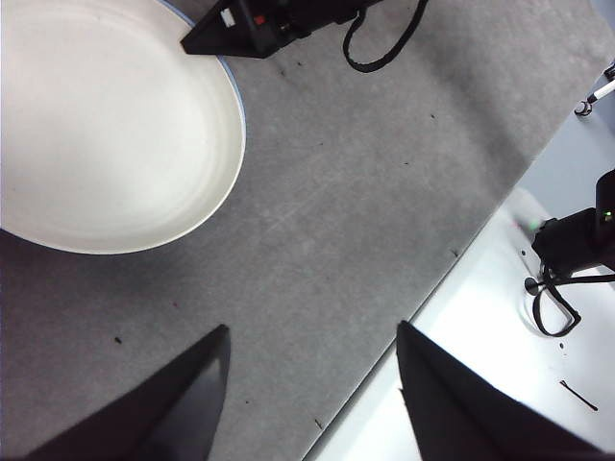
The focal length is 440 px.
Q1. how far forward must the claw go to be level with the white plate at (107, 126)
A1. Approx. 8.3 inches

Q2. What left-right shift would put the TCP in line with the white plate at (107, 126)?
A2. 5.8 inches to the left

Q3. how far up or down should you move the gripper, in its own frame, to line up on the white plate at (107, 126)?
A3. 1.3 inches up

